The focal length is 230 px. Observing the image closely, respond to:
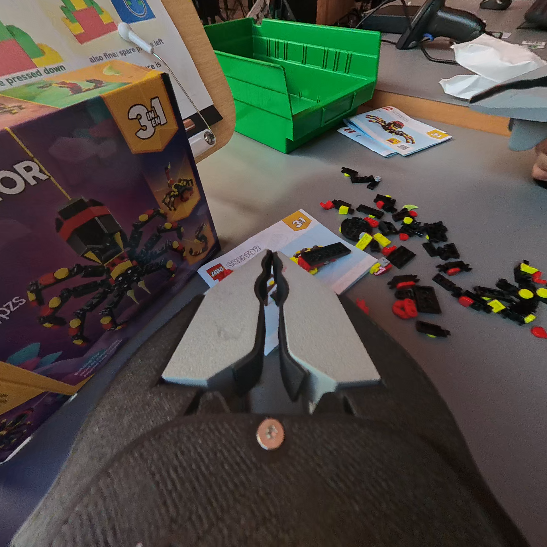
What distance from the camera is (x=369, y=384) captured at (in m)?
0.064

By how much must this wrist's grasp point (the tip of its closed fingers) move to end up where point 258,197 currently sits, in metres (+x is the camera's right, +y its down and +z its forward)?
(-0.018, -0.078, 0.130)

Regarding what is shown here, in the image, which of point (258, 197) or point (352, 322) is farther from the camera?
point (258, 197)

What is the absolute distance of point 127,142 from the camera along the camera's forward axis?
0.117m

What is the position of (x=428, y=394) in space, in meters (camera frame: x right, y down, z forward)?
(0.041, 0.032, 0.061)

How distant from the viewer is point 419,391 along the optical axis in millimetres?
62

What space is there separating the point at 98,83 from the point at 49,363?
0.151 m

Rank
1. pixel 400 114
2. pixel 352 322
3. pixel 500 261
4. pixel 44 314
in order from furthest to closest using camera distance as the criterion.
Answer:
pixel 400 114 → pixel 500 261 → pixel 44 314 → pixel 352 322

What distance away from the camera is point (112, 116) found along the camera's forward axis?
10.7 centimetres

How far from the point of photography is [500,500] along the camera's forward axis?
123mm

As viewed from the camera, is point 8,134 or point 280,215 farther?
point 280,215

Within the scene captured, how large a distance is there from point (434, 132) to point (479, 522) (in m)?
0.469

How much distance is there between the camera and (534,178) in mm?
284

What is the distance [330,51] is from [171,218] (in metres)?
0.435

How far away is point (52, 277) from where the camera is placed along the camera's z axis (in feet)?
0.376

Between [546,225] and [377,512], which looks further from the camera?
[546,225]

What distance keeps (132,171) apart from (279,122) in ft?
0.812

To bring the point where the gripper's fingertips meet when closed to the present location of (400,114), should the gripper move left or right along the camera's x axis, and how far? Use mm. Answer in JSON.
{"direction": "right", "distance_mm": 219}

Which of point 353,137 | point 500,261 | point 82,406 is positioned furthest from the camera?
point 353,137

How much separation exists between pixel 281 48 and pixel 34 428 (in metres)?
0.628

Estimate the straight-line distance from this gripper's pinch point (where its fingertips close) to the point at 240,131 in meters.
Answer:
0.316

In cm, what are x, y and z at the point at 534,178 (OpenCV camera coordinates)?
(30.6, -11.2, 26.9)

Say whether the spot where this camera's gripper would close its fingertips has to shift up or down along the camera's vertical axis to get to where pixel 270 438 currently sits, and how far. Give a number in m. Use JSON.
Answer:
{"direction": "down", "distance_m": 0.053}

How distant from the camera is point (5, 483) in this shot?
131 millimetres

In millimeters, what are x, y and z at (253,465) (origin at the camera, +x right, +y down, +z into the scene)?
(-4, 38, 45)

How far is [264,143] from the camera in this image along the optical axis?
13.98 inches

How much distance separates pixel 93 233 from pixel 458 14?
0.792 meters
